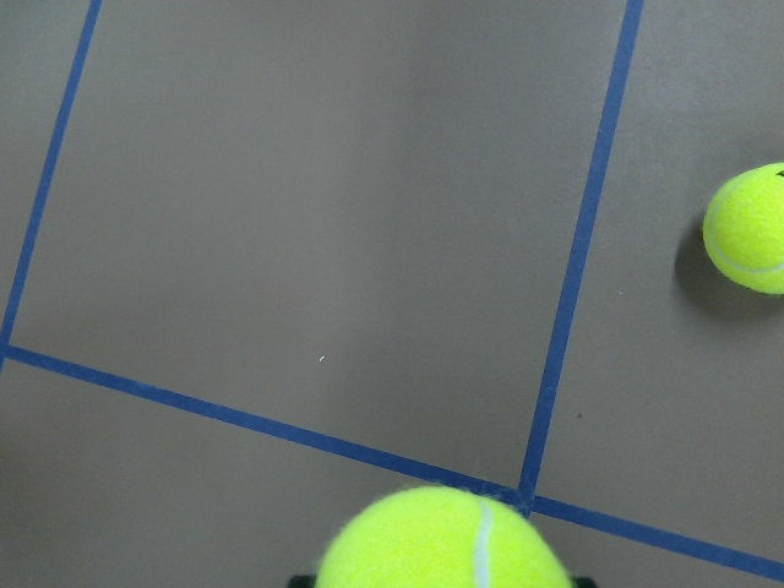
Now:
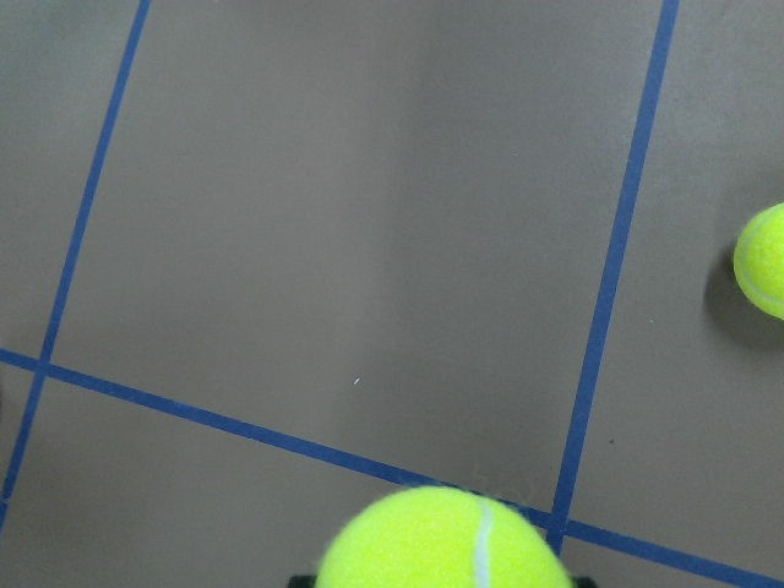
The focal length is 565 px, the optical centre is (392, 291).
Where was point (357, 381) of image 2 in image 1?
[323, 358]
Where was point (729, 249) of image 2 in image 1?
[699, 218]
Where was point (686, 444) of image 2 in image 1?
[655, 417]
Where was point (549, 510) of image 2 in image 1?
[516, 486]
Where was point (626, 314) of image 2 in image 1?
[595, 286]
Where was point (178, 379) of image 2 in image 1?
[141, 358]
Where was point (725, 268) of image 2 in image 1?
[695, 238]
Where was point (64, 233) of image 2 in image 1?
[23, 210]
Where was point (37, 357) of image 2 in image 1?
out of view
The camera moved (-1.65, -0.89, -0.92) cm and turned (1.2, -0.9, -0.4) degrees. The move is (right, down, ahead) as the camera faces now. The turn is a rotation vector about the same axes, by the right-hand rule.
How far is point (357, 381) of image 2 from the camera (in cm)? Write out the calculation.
In image 1: (323, 358)
Lens distortion: small
Without the rotation = (323, 358) rotated by (-1.2, 0.9, 0.4) degrees = (331, 369)
Disparity in x = 331 − 357 = -26 px
Pixels from centre = 331 − 392 = -61 px
Depth = (focal length × move right − pixels from centre × move ahead) / disparity = (565 × (-1.65) − (-61) × (-0.92)) / (-26) = (-932.25 − 56.12) / (-26) = -988.37 / (-26) = 38.0 cm
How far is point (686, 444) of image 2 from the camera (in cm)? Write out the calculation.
In image 1: (655, 417)
Lens distortion: small
Without the rotation = (655, 417) rotated by (-1.2, 0.9, 0.4) degrees = (666, 432)
Disparity in x = 666 − 686 = -20 px
Pixels from centre = 666 − 392 = 274 px
Depth = (focal length × move right − pixels from centre × move ahead) / disparity = (565 × (-1.65) − 274 × (-0.92)) / (-20) = (-932.25 − (-252.08)) / (-20) = -680.17 / (-20) = 34.0 cm
